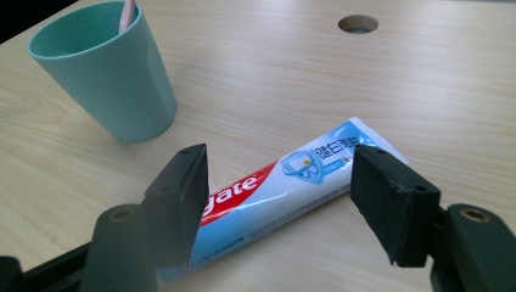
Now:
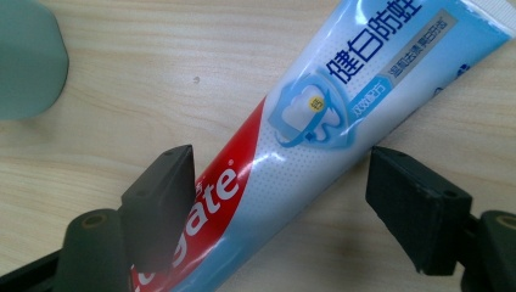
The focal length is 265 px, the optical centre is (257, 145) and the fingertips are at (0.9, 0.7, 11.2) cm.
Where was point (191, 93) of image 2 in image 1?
[236, 155]
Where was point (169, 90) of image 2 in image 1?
[223, 150]
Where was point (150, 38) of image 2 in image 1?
[224, 126]
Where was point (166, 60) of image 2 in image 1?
[228, 137]
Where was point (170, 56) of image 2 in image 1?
[232, 136]
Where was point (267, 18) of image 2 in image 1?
[289, 133]
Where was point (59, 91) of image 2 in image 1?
[155, 135]
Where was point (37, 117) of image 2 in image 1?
[132, 144]
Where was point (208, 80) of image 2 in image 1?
[248, 151]
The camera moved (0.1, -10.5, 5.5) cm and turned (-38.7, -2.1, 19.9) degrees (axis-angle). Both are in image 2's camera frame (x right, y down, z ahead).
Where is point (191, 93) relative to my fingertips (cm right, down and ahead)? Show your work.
In image 1: (236, 155)
Lens distortion: small
Without the rotation = (236, 155) rotated by (38.7, 2.1, -19.9) degrees = (211, -39)
Shift in y = -39 − 93 = -132 px
Pixels from centre = -39 − 145 = -184 px
Depth = (focal length × move down − pixels from centre × move ahead) / shift = (265 × (-10.5) − (-184) × 5.5) / (-132) = (-2782.5 − (-1012)) / (-132) = -1770.5 / (-132) = 13.4 cm
Right of the camera = (x − centre x) × depth / focal length = (191 − 257) × 13.4 / 265 = -3.3 cm
Down from the camera = (y − centre y) × depth / focal length = (93 − 145) × 13.4 / 265 = -2.6 cm
Offset = (right, down, depth) − fingertips = (-3.3, -2.6, 13.4) − (0.9, 0.7, 11.2) = (-4.2, -3.3, 2.2) cm
Between the fingers? no
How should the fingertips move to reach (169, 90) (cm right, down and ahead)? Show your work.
In image 1: (223, 150)
Lens distortion: small
Without the rotation = (223, 150) rotated by (38.7, 2.1, -19.9) degrees = (194, -40)
Shift in y = -40 − 90 = -130 px
Pixels from centre = -40 − 145 = -185 px
Depth = (focal length × move down − pixels from centre × move ahead) / shift = (265 × (-10.5) − (-185) × 5.5) / (-130) = (-2782.5 − (-1017.5)) / (-130) = -1765 / (-130) = 13.6 cm
Right of the camera = (x − centre x) × depth / focal length = (169 − 257) × 13.6 / 265 = -4.5 cm
Down from the camera = (y − centre y) × depth / focal length = (90 − 145) × 13.6 / 265 = -2.8 cm
Offset = (right, down, depth) − fingertips = (-4.5, -2.8, 13.6) − (0.9, 0.7, 11.2) = (-5.4, -3.5, 2.4) cm
Between the fingers? no
